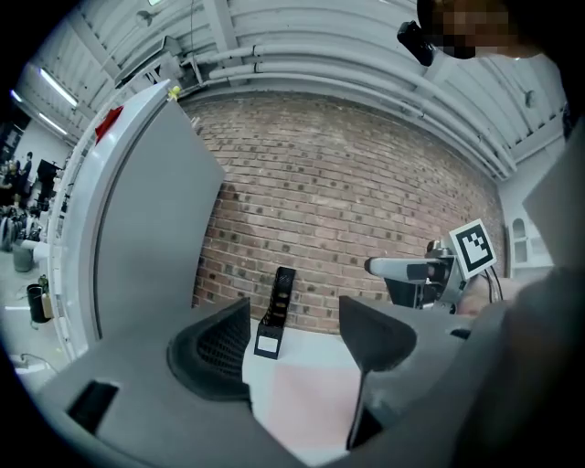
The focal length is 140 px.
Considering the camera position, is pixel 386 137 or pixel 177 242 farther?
pixel 386 137

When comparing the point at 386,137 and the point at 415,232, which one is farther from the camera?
the point at 386,137

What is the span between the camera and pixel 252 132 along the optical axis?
849 mm

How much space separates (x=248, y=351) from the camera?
382mm

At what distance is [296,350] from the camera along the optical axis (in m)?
0.45

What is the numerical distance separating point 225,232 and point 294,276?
448 millimetres

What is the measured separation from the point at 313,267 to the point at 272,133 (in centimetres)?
91.3

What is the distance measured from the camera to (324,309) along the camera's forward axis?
0.65 metres

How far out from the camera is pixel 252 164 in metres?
0.80

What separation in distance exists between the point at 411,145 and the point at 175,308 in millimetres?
1906

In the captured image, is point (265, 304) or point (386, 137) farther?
point (386, 137)

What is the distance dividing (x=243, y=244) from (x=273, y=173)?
44.9 cm

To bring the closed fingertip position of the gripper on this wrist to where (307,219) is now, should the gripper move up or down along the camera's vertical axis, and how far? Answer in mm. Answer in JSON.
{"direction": "up", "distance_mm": 114}

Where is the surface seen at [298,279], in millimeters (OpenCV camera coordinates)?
(20, 244, 676)

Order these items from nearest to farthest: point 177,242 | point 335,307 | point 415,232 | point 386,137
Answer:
point 177,242 → point 335,307 → point 415,232 → point 386,137

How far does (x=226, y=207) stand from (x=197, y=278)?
0.45 metres

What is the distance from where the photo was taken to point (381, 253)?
2.268 feet

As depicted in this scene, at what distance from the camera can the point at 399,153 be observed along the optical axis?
2.680ft

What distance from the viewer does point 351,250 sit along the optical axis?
697 mm

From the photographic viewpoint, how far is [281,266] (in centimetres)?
68.8

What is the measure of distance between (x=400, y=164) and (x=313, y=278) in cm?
100.1

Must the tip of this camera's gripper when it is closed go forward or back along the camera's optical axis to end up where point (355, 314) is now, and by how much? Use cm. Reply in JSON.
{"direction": "back", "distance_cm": 4.1}

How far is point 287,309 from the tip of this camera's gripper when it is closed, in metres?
0.62

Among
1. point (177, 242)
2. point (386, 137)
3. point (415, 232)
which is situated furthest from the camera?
point (386, 137)

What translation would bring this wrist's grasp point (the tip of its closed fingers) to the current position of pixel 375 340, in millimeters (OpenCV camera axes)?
(29, -4, -62)

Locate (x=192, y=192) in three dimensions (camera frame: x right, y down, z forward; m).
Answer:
(-0.438, -0.167, 0.504)

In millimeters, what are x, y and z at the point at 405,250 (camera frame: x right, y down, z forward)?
(661, 118, 690)
